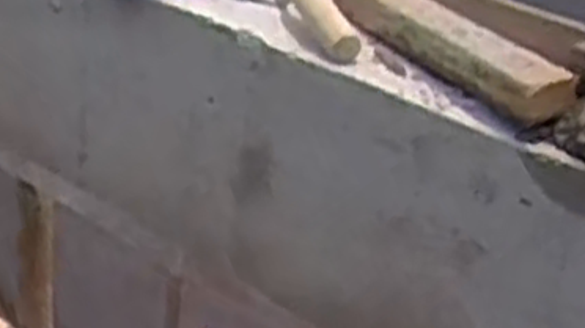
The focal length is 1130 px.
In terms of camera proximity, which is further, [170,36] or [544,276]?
[170,36]

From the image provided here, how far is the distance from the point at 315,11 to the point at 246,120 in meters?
0.14

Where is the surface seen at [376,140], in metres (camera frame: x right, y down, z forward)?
(0.081, -0.023, 1.101)

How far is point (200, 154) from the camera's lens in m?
1.27

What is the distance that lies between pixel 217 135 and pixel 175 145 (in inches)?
2.74

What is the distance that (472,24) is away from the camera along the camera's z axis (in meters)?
1.11

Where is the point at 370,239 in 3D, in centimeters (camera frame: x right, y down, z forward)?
(7.8, 7.5, 114.4)

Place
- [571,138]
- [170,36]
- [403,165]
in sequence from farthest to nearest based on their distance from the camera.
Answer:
[170,36] → [403,165] → [571,138]

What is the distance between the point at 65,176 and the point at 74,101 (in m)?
0.11

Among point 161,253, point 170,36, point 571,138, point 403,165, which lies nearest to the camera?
point 571,138

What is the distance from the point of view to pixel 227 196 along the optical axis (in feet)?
4.14

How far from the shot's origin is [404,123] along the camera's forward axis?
3.528 feet

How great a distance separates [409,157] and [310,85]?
0.403ft

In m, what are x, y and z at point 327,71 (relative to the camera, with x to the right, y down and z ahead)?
(0.034, -0.091, 1.110)

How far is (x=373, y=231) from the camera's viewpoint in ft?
3.73

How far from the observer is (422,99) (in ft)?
3.51

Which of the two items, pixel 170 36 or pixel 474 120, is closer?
pixel 474 120

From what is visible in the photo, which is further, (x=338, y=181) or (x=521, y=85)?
(x=338, y=181)

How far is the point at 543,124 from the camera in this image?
1.00m

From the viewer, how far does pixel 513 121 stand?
3.358 feet

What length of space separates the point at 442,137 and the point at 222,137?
28.3 centimetres

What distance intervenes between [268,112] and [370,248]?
0.18m

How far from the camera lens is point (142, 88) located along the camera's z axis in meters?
1.28
